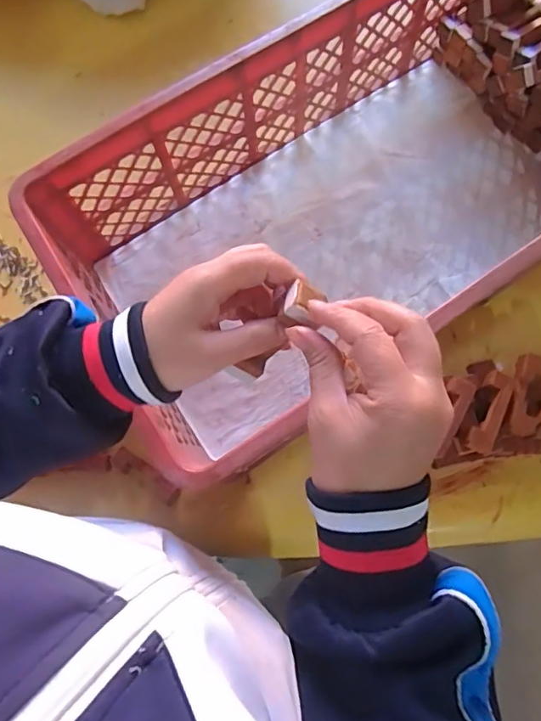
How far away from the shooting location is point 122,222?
1.889ft

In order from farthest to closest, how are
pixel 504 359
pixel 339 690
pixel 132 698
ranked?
pixel 504 359
pixel 339 690
pixel 132 698

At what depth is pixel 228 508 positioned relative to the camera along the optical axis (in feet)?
1.835

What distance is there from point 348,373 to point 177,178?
39.9cm

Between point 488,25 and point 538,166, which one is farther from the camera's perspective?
point 538,166

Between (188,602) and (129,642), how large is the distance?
0.106 ft

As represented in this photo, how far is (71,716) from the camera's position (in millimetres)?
196

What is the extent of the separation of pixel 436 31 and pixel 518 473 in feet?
1.783

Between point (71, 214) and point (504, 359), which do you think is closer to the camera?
point (71, 214)

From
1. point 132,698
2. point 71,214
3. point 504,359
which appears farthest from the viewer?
point 504,359

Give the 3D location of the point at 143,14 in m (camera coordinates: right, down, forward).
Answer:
(-0.183, -0.505, 0.675)

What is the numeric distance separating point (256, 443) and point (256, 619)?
0.127 meters

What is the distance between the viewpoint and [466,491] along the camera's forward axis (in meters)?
0.555

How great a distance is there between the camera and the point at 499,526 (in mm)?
551

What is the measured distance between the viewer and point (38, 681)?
0.198 meters

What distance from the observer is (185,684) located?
21.7 centimetres

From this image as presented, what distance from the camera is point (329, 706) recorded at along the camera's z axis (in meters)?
0.257

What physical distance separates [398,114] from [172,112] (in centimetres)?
31.8

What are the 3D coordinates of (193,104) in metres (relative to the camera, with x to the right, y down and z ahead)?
(-0.075, -0.256, 0.472)

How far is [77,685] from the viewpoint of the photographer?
20.3 centimetres

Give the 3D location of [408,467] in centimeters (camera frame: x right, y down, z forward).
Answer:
(6.4, 4.6, 24.0)

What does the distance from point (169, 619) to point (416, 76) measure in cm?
68.0
